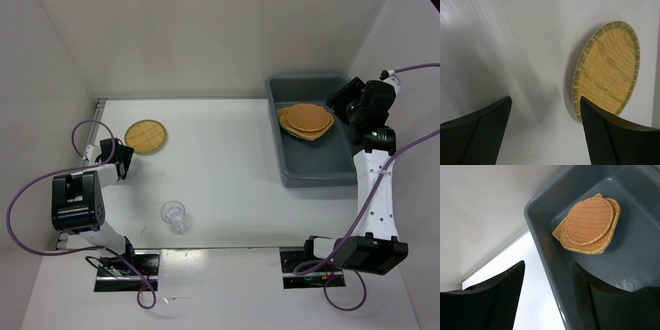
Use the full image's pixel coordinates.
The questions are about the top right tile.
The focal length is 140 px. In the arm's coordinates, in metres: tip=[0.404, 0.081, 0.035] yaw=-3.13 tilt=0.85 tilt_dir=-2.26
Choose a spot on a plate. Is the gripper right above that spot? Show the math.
Plate: at (606, 70)
Where the gripper would land: (533, 92)
Error right in the picture ≈ 0.132 m
Error up in the picture ≈ 0.017 m
Picture right, in the arm's axes = (cos(yaw), sin(yaw)) = (cos(-3.13), sin(-3.13)) = (-1.000, -0.012)
Picture up, in the arm's axes = (-sin(yaw), cos(yaw)) = (0.012, -1.000)
Move = error right × picture right + error up × picture up = 0.132 × (-1.000, -0.012) + 0.017 × (0.012, -1.000) = (-0.132, -0.019) m
New position = tip + move = (0.404, 0.081) + (-0.132, -0.019) = (0.272, 0.062) m
Distance to move = √((-0.132)² + (-0.019)²) = 0.133 m
Lined up (within 0.02 m)? 0.133 ≥ 0.02, so no
